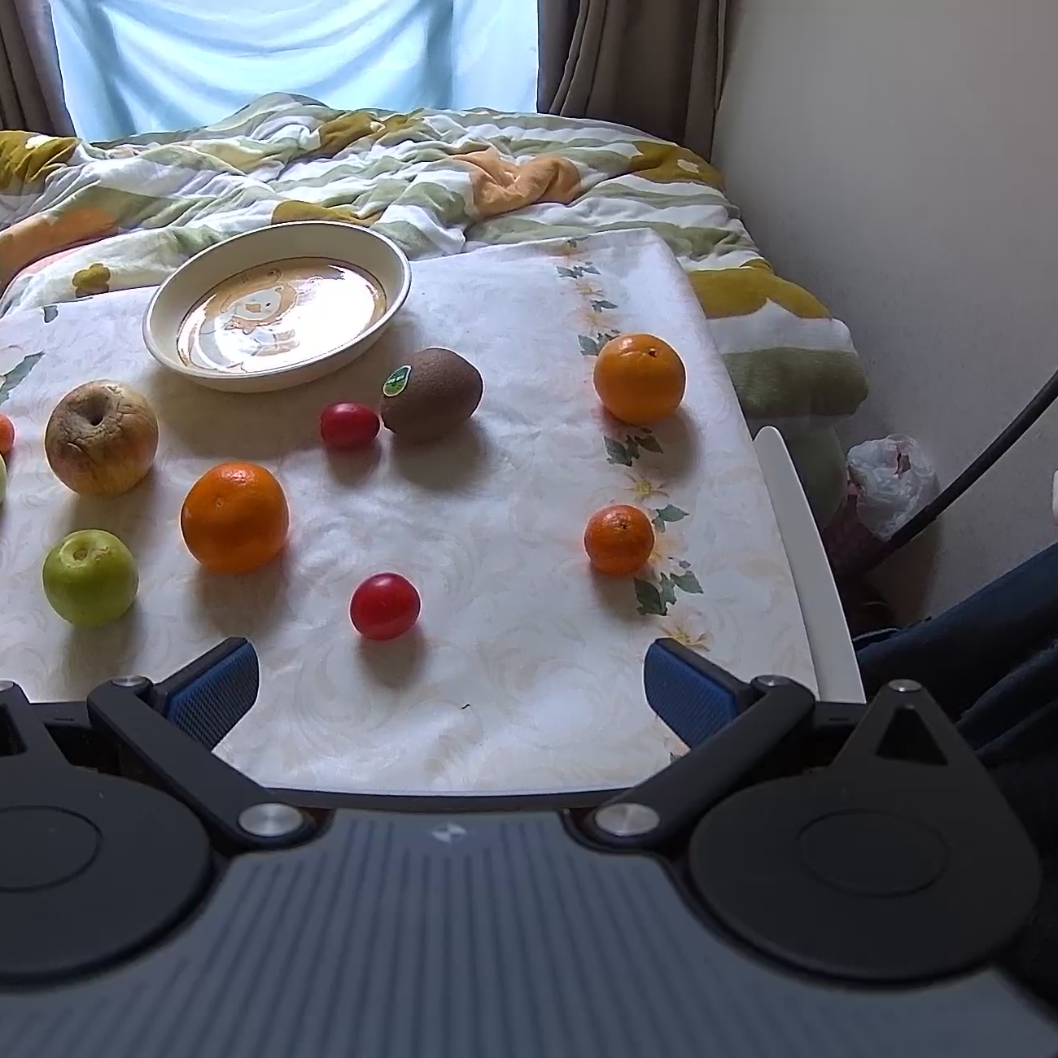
> From the camera's spot, on which side of the tomato at [386, 604] should I tell someone to look for the wrinkled brown apple, left or right?
left
> Trimming the image upward from its lower edge, which of the tomato at [386, 604] or the wrinkled brown apple is the first to be trimmed off?
the tomato
> If an object sitting exactly at the photo's centre swapped places with the cream plate at [277, 306], which way would that object move, right or left?
left
> In standard image pixel coordinates, would the check x(the tomato at [386, 604]) > x(the wrinkled brown apple) pass?
yes
> Which would be harder to squeeze onto a nearly full shelf, the wrinkled brown apple or the tomato at [386, 604]?
the wrinkled brown apple
> From the point of view of a person staring straight into this camera, is the cream plate at [277, 306] toward their left or right?
right
